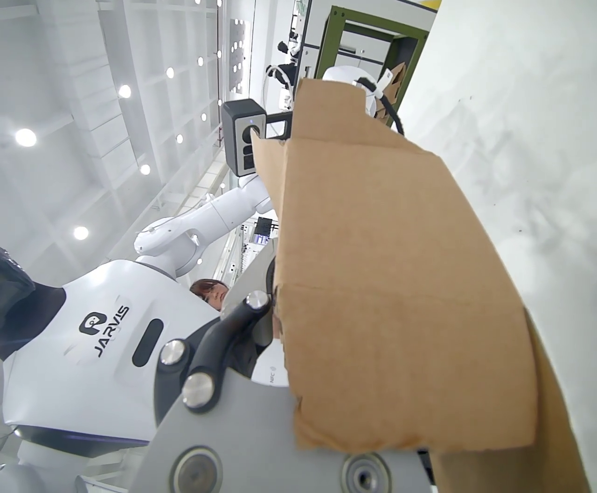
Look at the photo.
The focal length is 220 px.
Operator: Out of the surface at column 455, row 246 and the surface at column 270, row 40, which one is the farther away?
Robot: surface at column 270, row 40
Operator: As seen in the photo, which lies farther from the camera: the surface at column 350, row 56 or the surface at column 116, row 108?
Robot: surface at column 116, row 108
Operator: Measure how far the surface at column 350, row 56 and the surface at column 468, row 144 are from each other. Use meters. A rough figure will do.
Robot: 1.3
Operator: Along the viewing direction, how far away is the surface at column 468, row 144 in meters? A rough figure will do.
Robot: 0.3
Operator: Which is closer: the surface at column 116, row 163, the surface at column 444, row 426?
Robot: surface at column 444, row 426
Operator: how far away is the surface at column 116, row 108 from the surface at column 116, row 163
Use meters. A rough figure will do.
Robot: 1.0
